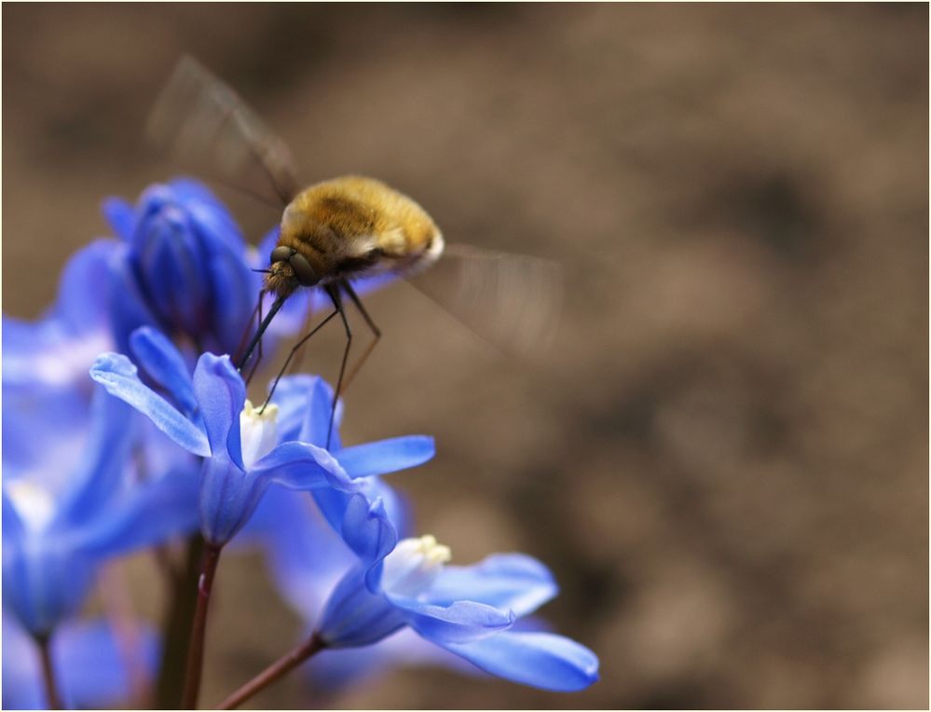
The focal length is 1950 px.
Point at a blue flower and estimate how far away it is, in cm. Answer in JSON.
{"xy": [244, 432], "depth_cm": 10.1}
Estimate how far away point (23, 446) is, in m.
0.130
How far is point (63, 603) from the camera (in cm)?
11.5
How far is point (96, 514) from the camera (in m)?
0.116
